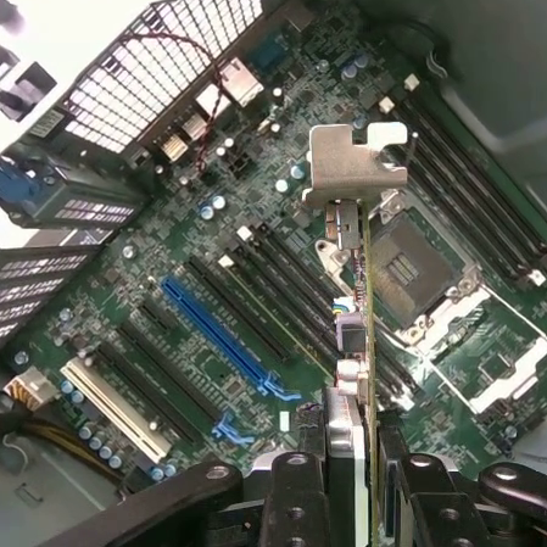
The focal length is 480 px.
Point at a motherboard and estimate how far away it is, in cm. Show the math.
Location: (195, 330)
Edges: (151, 474), (482, 149)
Size in pixels = sqrt((482 - 151)^2 + (474 - 149)^2) = 464 px
Physical size: about 30.5 cm
Depth = focal length * physical size / size in pixels = 480 * 30.5 / 464 = 31.6 cm
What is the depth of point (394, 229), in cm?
30.9
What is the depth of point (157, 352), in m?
0.313
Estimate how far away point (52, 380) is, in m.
0.313
